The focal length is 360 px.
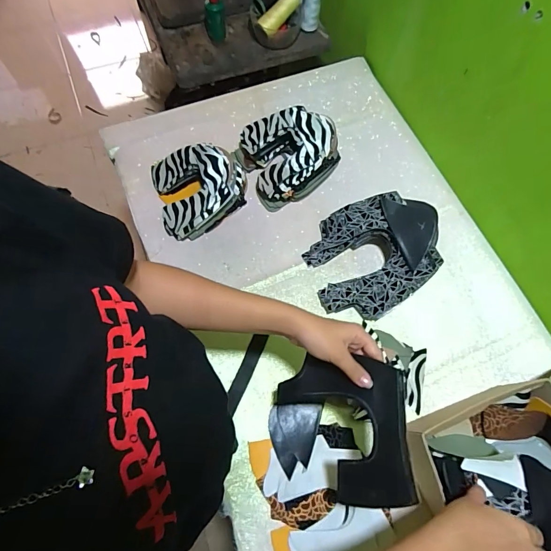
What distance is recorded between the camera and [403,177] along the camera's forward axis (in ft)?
2.33

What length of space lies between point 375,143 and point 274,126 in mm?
228

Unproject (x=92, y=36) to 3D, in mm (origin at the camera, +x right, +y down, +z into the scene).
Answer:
(-920, -1198, 1794)

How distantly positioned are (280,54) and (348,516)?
94.8 cm

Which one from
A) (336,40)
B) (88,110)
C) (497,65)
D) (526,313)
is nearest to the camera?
(497,65)

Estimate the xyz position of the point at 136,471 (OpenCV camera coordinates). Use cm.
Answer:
(-8.3, 11.8, 21.4)

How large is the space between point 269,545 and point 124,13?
94.43 inches

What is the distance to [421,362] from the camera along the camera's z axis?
0.59 m

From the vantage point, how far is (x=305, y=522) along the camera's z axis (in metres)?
0.50

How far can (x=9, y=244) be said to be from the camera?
0.20 meters

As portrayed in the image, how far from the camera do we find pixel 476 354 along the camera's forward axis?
0.60 meters

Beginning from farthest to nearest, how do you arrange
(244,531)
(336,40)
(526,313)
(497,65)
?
(336,40), (526,313), (497,65), (244,531)

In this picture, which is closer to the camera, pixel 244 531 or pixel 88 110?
pixel 244 531

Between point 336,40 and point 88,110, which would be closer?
point 336,40

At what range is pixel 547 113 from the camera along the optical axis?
508mm

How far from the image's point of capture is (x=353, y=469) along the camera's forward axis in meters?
0.42

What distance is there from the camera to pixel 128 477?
0.21m

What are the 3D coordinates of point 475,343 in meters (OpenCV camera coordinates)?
(0.339, 0.116, 0.606)

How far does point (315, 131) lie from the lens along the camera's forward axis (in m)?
0.65

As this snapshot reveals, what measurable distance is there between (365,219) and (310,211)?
11.7 centimetres

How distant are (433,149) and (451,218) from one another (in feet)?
0.54

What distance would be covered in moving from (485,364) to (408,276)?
0.20 metres
